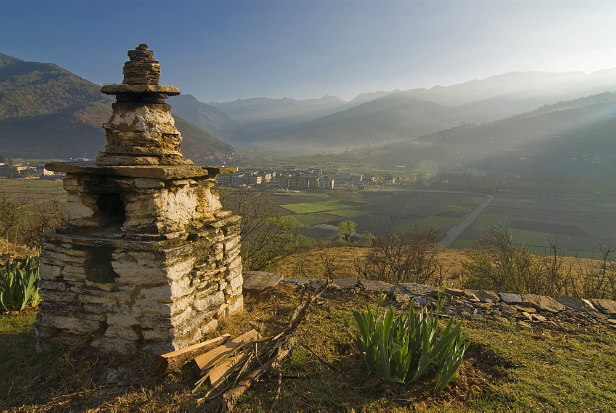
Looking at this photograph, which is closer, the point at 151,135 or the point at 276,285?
the point at 151,135

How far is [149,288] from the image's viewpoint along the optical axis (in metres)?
3.38

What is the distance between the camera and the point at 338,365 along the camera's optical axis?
3.68 meters

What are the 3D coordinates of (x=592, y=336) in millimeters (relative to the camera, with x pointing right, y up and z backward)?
(4478, -2053, -4699)

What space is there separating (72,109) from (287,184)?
140 feet

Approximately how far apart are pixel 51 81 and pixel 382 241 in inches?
3408

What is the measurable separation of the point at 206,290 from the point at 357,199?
142 ft

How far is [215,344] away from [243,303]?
4.29 feet

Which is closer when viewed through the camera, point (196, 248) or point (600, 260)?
point (196, 248)

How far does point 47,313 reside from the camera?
3.62 metres

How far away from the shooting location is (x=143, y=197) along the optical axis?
3443 millimetres

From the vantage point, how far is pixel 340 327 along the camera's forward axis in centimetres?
461

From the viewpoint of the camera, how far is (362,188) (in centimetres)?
5575

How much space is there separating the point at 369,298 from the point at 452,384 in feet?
8.43

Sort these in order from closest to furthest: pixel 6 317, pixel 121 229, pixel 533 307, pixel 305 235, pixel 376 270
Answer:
pixel 121 229 < pixel 6 317 < pixel 533 307 < pixel 376 270 < pixel 305 235

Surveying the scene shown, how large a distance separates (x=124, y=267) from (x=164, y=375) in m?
1.26

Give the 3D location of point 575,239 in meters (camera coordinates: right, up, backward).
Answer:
(23.80, -2.96, -26.64)

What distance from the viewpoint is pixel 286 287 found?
6.11 metres

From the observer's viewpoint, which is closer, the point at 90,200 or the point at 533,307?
the point at 90,200

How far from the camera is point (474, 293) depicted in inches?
242

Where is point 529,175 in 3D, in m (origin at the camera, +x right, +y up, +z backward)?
(43.98, 6.24, -59.38)

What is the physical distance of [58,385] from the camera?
3135mm

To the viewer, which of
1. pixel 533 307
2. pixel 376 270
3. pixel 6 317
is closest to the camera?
pixel 6 317
